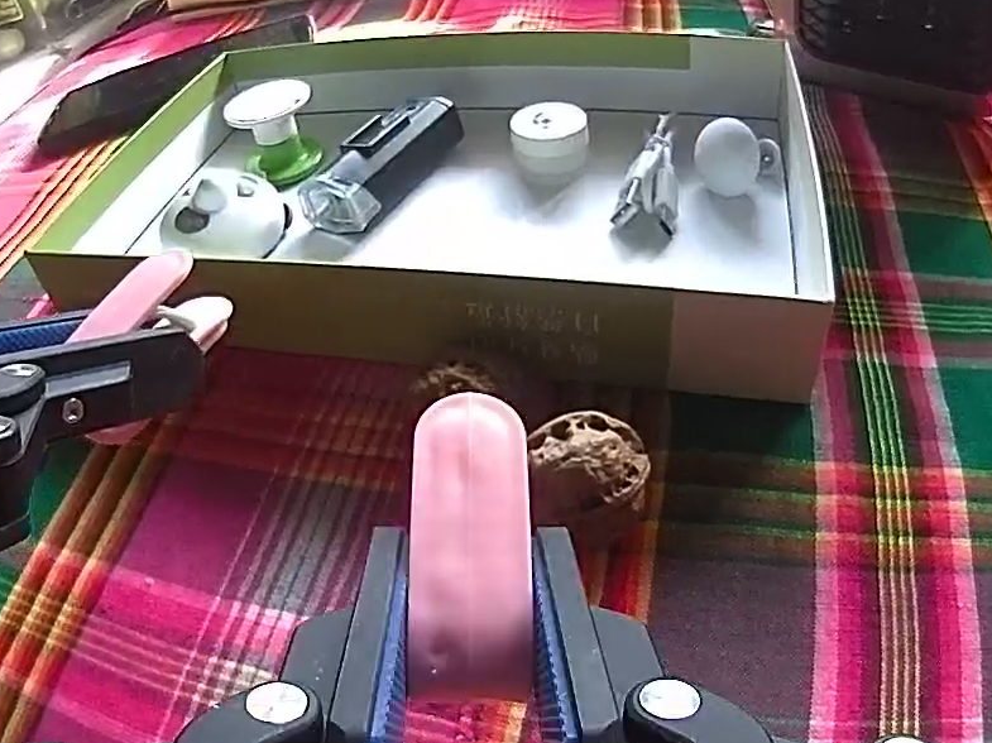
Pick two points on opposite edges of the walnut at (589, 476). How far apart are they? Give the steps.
Actual size ~ 2.8 cm
Edges: (589, 411), (589, 543)
Size in pixels = 543 - 411 = 132 px
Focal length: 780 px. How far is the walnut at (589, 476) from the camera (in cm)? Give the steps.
Depth = focal length * actual size / size in pixels = 780 * 2.8 / 132 = 16.5 cm
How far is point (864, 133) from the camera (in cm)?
26.9
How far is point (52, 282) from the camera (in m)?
0.233
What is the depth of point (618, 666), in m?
0.086
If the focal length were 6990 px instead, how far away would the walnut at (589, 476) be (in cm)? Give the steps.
Depth = focal length * actual size / size in pixels = 6990 * 2.8 / 132 = 148.3 cm
